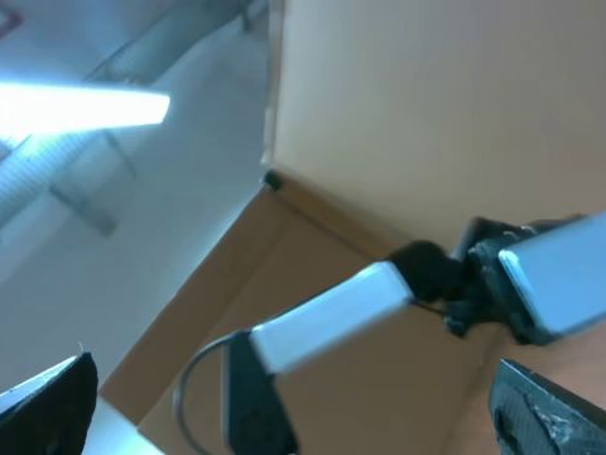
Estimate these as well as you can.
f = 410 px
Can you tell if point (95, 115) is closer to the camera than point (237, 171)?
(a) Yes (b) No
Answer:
(a)
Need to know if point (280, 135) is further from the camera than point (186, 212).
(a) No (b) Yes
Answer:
(a)
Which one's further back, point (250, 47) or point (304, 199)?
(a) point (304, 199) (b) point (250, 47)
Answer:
(b)
